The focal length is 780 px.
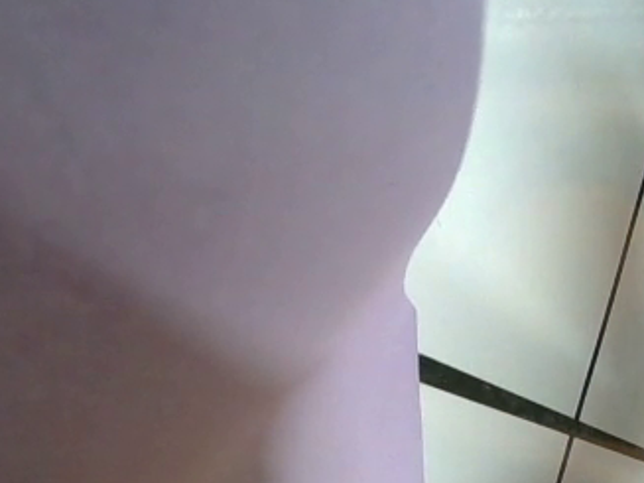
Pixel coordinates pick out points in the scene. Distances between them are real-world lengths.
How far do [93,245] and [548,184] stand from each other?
0.099 m

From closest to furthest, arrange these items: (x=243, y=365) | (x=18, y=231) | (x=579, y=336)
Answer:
1. (x=18, y=231)
2. (x=243, y=365)
3. (x=579, y=336)

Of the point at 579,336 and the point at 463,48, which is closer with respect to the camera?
the point at 463,48

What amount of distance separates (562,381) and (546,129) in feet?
0.194

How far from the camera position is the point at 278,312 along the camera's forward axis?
0.087 meters

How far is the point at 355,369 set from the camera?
101mm

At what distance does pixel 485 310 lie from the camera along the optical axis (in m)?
0.131

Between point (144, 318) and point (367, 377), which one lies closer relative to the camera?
point (144, 318)

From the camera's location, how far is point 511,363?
0.143 m

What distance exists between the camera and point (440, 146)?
0.110m

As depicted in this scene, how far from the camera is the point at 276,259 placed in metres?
0.085

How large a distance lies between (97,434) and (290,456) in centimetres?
3.0

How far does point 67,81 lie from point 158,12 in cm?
1.1

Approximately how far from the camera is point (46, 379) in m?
0.063

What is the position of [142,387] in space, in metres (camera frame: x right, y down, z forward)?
(-0.017, 0.014, 0.072)

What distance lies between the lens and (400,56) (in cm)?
9.9

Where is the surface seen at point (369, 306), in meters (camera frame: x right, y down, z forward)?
(0.006, 0.009, 0.102)

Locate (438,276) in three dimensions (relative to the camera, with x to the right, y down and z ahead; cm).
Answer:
(1.7, 0.5, 11.5)

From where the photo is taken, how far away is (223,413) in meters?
0.082

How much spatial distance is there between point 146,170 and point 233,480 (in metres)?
0.036

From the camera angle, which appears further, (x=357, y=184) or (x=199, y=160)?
(x=357, y=184)

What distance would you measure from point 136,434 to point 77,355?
0.011 m

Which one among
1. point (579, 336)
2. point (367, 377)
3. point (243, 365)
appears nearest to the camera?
point (243, 365)
